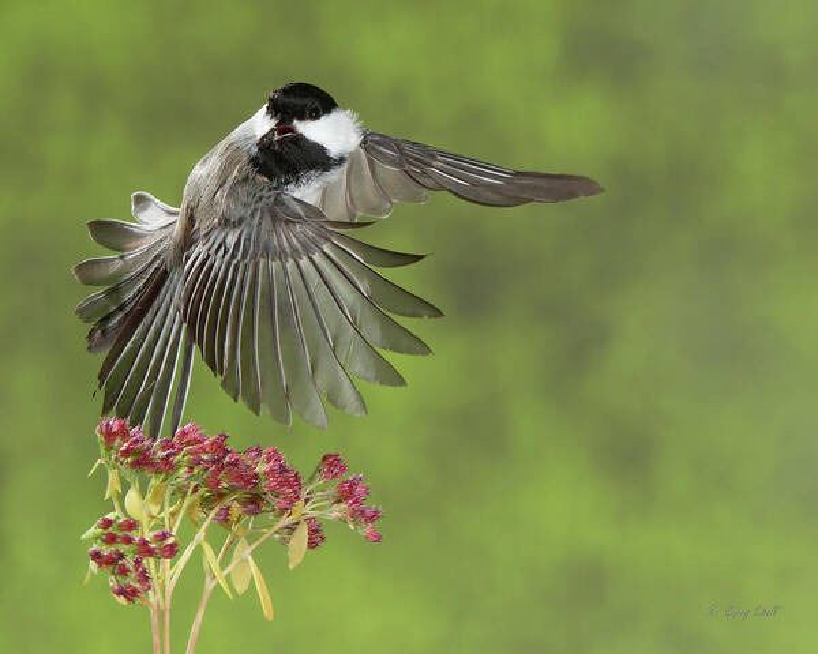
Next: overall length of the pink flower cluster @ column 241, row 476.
I'd guess 6.9 centimeters.

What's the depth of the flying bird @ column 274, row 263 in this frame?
Somewhere near 37.2 centimeters.

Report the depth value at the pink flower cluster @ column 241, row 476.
Its depth is about 35.1 centimeters.

